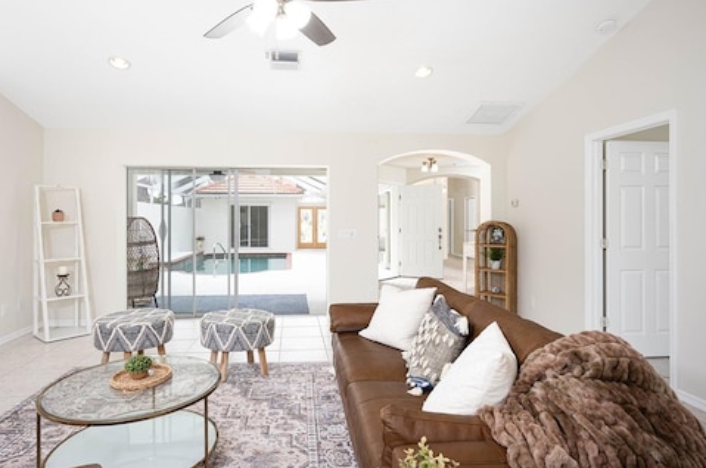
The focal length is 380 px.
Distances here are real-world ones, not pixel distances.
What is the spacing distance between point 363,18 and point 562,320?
139 inches

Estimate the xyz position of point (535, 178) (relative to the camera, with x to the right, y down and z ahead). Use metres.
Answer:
(2.06, -0.64, 4.50)

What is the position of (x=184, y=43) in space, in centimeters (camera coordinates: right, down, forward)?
(-143, -162, 302)

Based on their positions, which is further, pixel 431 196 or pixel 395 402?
pixel 431 196

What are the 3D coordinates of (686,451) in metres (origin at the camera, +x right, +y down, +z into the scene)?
(1.00, 0.66, 1.28)

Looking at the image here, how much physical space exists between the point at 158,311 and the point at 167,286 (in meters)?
1.57

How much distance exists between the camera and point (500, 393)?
1466 millimetres

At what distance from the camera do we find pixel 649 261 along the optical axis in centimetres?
379

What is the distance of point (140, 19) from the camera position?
107 inches

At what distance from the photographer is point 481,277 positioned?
509 cm

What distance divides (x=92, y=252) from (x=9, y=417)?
2.36 m

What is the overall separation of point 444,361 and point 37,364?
3.52 meters

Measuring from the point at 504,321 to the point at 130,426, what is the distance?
215cm

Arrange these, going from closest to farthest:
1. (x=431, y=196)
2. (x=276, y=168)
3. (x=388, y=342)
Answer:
(x=388, y=342), (x=276, y=168), (x=431, y=196)

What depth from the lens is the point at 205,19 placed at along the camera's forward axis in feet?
9.08

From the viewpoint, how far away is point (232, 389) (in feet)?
9.38

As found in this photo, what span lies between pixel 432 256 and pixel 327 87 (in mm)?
5110

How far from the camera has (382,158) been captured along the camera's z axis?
4.87 meters

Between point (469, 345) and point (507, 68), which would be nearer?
point (469, 345)

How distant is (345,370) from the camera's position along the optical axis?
2276 millimetres

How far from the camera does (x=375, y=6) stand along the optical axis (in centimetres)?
276

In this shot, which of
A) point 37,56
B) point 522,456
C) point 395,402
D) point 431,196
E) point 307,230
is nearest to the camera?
point 522,456
